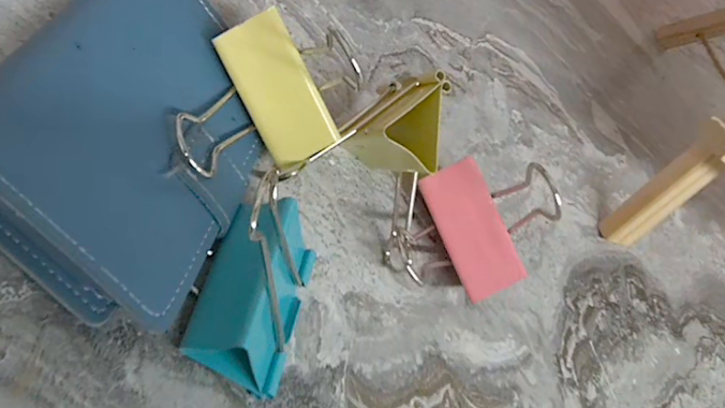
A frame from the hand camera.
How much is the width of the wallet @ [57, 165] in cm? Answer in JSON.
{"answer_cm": 8.8}
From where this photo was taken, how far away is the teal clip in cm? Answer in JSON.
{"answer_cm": 21.3}
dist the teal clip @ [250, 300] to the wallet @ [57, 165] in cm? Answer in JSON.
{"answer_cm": 6.5}
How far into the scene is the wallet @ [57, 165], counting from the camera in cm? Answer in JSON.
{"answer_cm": 19.3}
